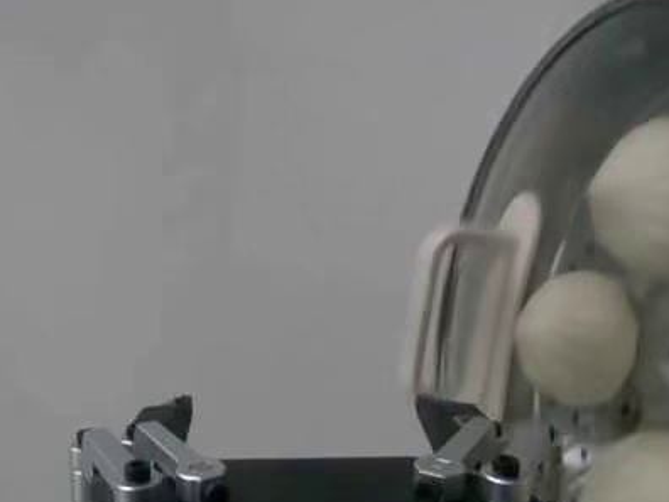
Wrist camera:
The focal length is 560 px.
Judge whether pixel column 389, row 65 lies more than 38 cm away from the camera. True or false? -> true
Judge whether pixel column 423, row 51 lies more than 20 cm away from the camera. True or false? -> true
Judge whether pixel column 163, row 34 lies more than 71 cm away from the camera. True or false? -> false
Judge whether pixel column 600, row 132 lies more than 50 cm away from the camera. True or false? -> false
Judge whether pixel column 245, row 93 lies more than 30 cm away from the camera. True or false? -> true
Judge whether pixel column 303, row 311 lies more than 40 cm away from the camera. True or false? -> true
